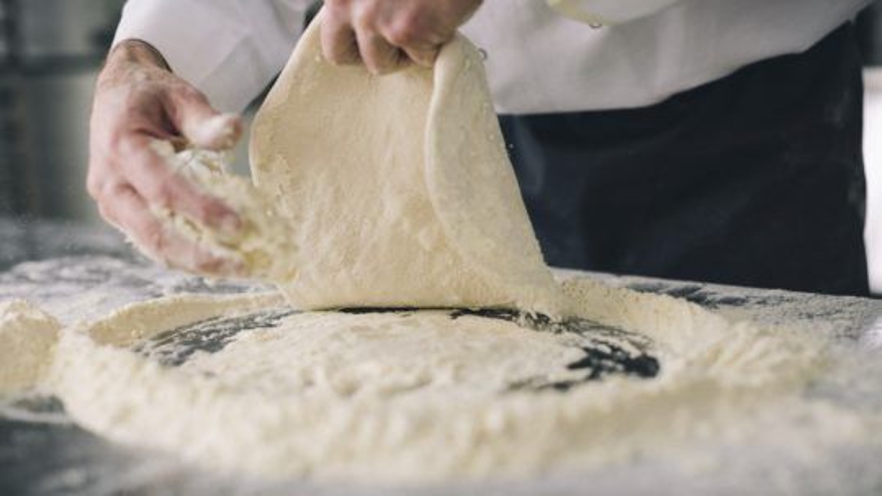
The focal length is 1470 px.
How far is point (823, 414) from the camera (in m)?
0.780
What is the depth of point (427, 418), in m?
0.760
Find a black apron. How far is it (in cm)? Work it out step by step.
Location: (711, 177)
Opposite edges: (524, 197), (861, 164)
Size in pixels = √((861 − 524)² + (197 − 164)²) = 339 px
Real size ≈ 29.0 cm
Distance = focal length × real size ÷ size in pixels = 1470 × 29.0 ÷ 339 = 125.8 cm
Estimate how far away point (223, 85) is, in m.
1.236
